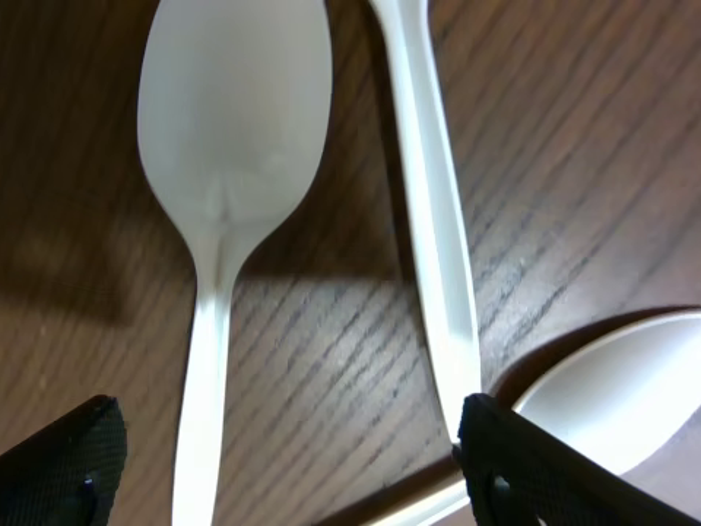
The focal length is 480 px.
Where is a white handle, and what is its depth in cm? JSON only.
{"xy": [431, 192], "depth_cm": 9.8}
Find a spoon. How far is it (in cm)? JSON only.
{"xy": [237, 67], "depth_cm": 9.2}
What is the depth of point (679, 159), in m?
0.10
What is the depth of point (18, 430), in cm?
12.7
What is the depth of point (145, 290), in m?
0.11
